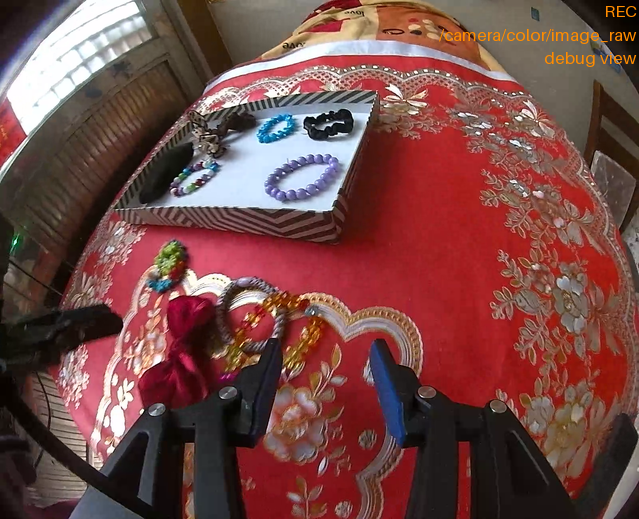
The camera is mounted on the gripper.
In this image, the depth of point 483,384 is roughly 0.119 meters.
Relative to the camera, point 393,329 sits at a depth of 0.149 meters.
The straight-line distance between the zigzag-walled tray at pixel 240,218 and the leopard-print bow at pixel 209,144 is 0.182 meters.
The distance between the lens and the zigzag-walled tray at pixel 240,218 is 0.183 meters.
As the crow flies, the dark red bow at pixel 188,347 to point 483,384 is 0.197 meters.
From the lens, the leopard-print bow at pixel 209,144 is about 0.268 meters away.
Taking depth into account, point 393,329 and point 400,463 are 0.085 meters apart.
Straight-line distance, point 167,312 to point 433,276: 0.208 meters.
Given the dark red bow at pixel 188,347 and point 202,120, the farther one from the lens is point 202,120.
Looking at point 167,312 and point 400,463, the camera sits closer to point 400,463.
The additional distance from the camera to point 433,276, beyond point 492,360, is 0.034 meters.
